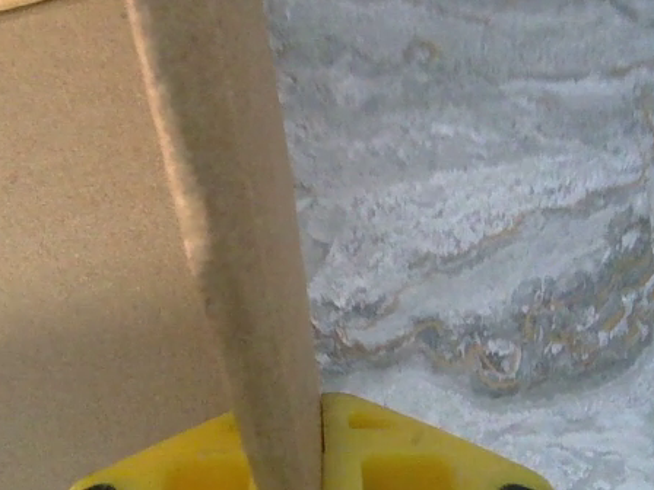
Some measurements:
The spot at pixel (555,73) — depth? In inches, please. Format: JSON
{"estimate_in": 9.8}

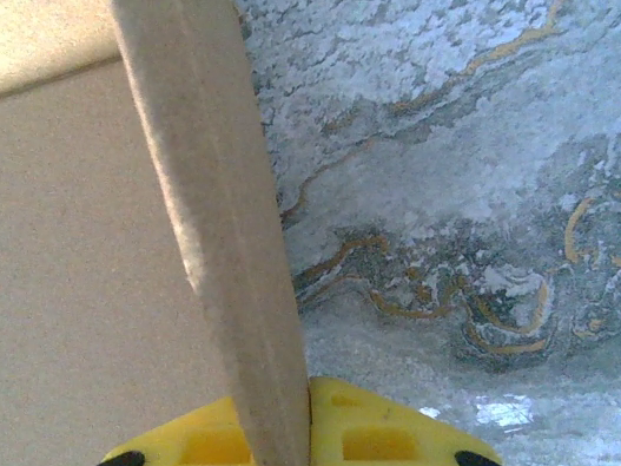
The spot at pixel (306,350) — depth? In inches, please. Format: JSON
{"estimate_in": 4.4}

